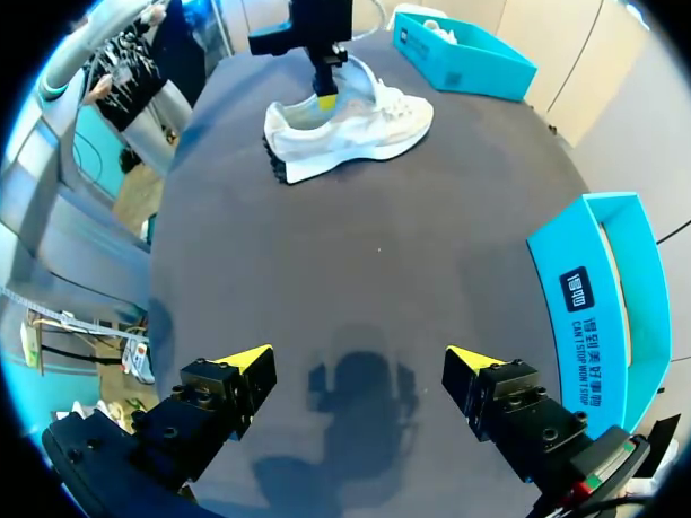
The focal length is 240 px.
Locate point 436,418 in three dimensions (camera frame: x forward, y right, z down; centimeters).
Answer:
(23.3, 11.1, 20.0)

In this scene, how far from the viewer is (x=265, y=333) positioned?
0.282 meters

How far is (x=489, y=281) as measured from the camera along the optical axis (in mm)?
286

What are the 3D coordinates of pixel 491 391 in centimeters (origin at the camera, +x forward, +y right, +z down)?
(6.2, 5.0, 4.6)

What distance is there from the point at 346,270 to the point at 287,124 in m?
0.218

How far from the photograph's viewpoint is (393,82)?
44.9cm

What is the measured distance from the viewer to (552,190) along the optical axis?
33.3 cm

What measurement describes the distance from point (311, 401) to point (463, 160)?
44.2 cm

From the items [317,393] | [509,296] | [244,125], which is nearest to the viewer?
[317,393]

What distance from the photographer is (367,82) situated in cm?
27.0

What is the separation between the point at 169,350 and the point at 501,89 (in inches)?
36.26

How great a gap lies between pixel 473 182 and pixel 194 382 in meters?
0.422

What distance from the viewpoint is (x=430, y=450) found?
0.711 ft

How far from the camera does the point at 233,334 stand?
28.3 centimetres

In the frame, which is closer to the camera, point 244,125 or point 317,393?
point 317,393

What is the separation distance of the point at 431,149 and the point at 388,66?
36.2 centimetres

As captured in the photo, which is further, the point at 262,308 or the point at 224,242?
the point at 224,242

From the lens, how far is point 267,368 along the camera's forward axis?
0.327 ft

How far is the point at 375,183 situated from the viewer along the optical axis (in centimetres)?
34.6

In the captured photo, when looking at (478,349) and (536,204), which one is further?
(536,204)

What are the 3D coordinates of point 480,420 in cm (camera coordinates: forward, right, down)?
(6.4, 5.0, 6.1)

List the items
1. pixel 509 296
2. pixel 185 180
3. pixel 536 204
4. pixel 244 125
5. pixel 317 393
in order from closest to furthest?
1. pixel 317 393
2. pixel 509 296
3. pixel 536 204
4. pixel 185 180
5. pixel 244 125

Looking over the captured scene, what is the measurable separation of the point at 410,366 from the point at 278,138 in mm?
341
